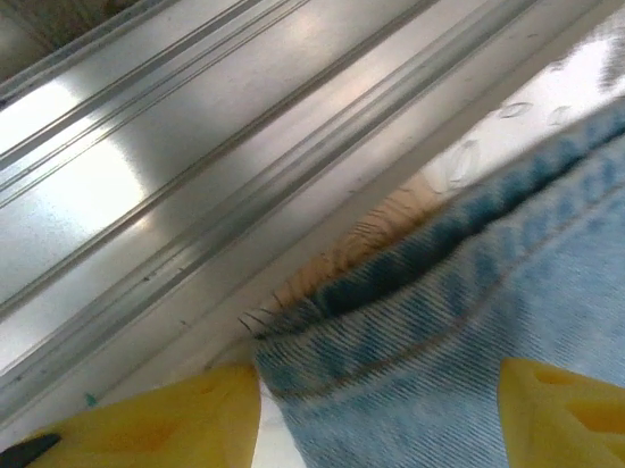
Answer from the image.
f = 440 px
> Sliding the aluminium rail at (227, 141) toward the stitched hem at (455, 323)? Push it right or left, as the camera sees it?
Right
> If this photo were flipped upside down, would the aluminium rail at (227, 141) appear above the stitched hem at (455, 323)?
No
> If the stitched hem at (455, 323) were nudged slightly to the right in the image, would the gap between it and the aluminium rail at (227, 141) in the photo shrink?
No
